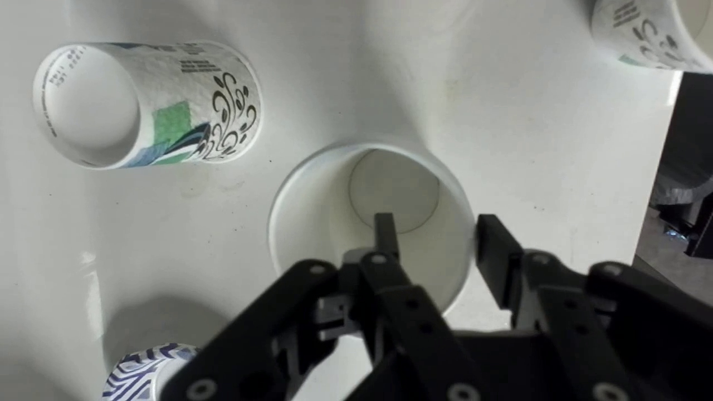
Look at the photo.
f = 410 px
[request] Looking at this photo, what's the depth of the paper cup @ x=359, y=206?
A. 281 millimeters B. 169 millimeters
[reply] A.
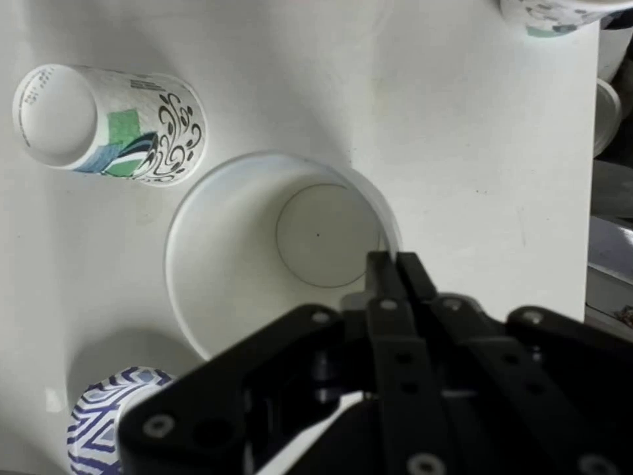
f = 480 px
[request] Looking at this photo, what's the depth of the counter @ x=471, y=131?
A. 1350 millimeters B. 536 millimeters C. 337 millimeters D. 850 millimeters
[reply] C.
